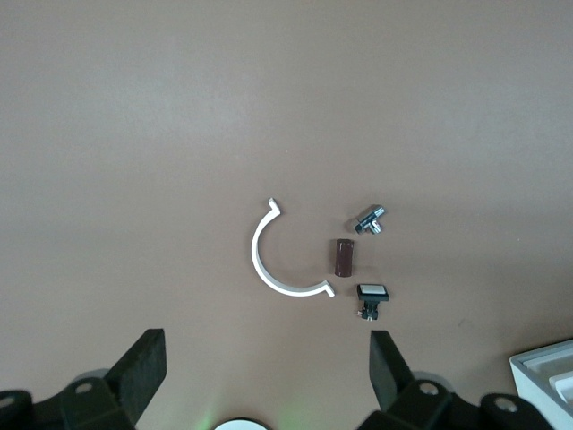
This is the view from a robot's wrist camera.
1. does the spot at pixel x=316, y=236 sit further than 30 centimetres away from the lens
yes
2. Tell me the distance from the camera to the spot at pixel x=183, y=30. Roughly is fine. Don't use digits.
fifty-five centimetres
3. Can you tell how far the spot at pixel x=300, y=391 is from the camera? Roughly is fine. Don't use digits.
sixty-seven centimetres
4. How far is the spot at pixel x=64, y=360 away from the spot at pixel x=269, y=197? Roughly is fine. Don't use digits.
fifty-one centimetres
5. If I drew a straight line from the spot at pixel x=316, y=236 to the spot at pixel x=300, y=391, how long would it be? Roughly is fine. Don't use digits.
thirty-one centimetres
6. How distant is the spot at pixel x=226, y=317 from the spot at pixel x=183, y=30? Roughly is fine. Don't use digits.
forty-nine centimetres
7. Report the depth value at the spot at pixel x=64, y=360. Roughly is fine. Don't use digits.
sixty-seven centimetres
